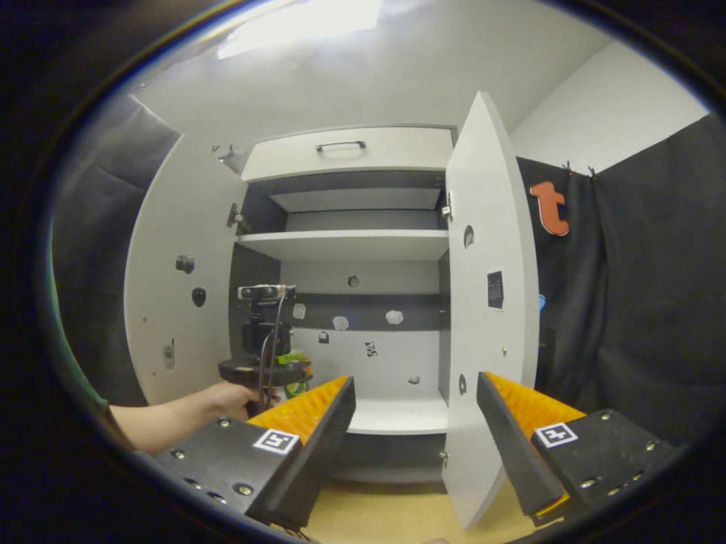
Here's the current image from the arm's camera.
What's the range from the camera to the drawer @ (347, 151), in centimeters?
49.4
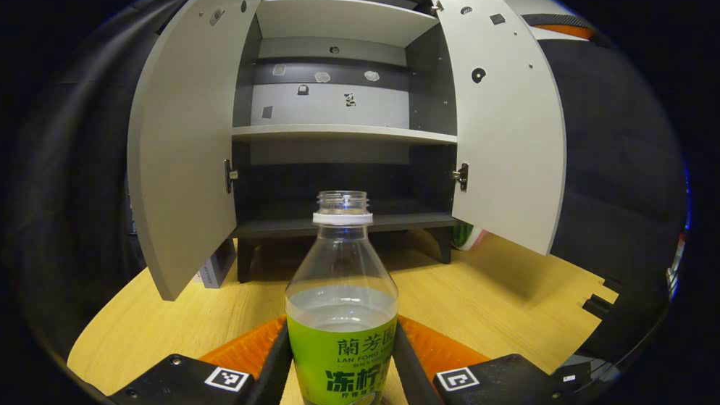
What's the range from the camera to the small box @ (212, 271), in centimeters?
35.1
